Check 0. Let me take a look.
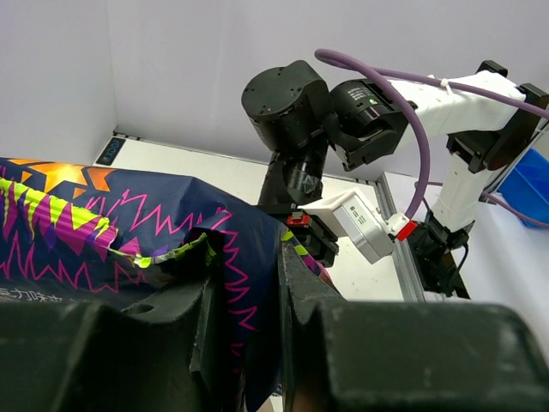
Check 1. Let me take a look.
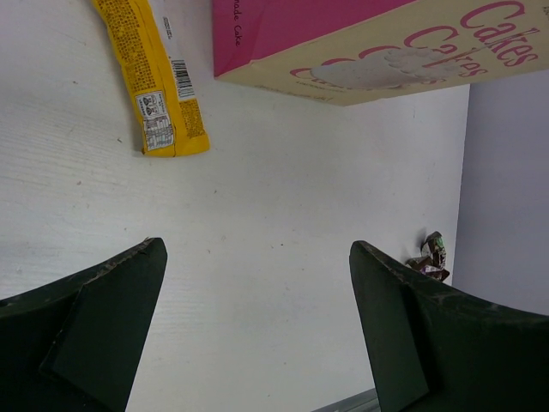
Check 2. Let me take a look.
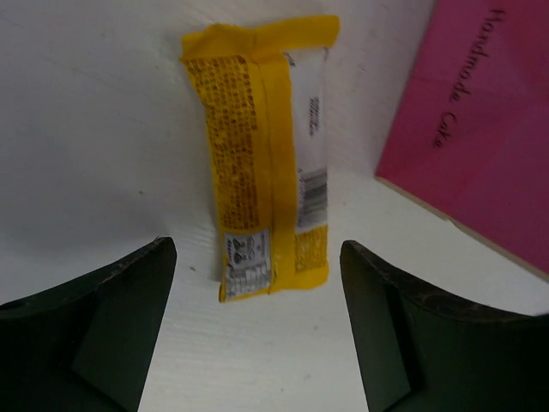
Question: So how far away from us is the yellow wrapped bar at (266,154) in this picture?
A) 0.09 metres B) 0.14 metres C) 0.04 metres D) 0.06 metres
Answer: B

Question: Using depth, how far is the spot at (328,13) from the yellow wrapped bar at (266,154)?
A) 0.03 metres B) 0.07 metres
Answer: B

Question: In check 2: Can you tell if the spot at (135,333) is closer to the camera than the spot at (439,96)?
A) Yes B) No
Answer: A

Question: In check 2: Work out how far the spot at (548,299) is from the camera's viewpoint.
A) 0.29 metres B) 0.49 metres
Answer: A

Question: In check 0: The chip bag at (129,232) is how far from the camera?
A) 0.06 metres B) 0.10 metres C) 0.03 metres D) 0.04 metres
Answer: B

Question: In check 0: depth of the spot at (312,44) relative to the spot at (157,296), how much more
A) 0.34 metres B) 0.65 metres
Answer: B

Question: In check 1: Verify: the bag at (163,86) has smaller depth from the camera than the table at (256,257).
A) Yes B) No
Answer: A

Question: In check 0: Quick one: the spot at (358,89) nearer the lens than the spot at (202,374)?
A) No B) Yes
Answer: A

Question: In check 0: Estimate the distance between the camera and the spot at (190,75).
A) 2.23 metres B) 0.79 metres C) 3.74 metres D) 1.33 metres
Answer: B

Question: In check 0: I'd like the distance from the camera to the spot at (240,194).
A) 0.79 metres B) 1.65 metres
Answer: A

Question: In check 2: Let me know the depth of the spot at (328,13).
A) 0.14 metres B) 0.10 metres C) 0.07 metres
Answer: A

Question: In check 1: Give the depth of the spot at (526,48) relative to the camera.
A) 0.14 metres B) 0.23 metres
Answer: B

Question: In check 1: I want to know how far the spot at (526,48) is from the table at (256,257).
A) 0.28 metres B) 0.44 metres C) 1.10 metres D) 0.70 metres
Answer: A

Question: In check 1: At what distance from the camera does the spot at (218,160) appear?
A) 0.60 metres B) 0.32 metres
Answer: B

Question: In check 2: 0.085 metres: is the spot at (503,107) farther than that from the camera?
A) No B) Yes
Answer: B

